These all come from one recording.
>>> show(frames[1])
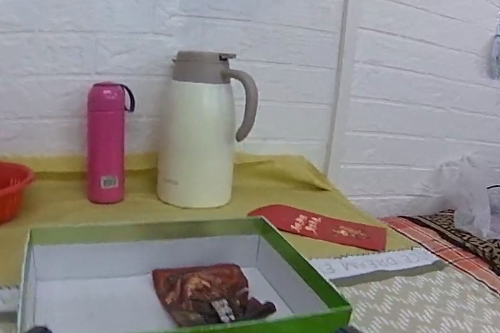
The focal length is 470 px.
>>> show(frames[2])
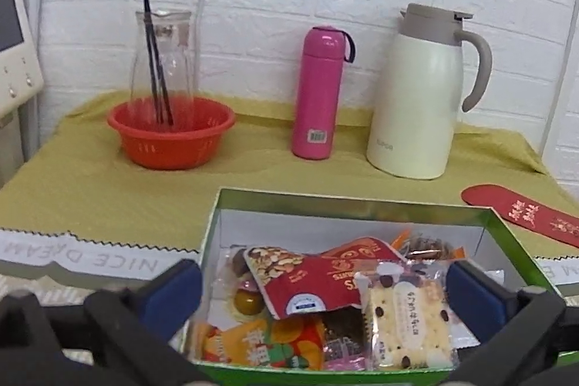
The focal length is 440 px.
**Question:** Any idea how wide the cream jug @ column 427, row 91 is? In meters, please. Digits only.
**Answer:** 0.150

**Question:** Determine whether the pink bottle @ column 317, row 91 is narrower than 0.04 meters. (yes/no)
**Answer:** No.

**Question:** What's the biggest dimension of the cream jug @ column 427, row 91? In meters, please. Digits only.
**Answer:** 0.263

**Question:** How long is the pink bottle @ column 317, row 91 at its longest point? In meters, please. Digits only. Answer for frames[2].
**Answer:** 0.202

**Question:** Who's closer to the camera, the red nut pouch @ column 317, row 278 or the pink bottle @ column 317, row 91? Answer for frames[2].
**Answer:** red nut pouch

